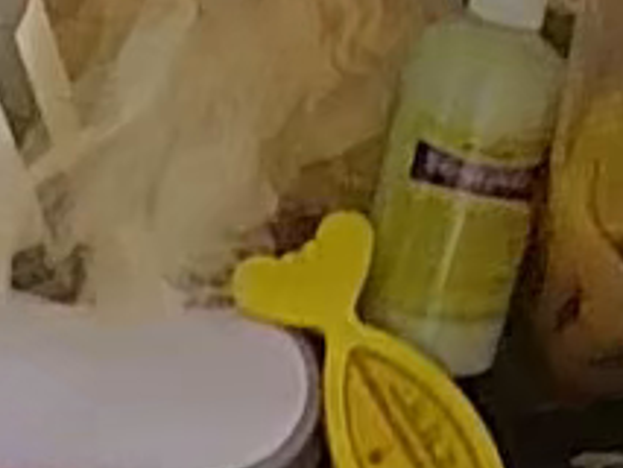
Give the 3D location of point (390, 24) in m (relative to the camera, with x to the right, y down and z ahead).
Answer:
(0.029, -0.076, 0.589)

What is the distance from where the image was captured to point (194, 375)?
55.5cm

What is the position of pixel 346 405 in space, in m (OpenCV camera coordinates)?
(0.012, 0.059, 0.562)

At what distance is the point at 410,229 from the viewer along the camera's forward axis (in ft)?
1.836

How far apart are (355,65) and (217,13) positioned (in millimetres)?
53

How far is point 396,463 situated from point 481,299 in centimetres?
6.5

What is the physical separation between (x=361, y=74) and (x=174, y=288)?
4.04 inches

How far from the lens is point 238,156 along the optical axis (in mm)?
548

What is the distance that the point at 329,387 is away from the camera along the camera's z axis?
563 millimetres

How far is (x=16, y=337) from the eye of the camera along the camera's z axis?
1.863 ft

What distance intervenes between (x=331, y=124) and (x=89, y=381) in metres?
0.124

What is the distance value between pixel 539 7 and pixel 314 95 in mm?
84

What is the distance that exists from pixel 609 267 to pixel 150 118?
0.529ft

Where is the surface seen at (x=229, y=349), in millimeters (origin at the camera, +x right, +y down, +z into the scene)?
(-28, 39, 557)

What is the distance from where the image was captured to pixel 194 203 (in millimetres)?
550

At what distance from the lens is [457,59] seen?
556mm

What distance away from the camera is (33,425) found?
0.557 metres

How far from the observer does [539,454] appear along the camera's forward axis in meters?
0.599
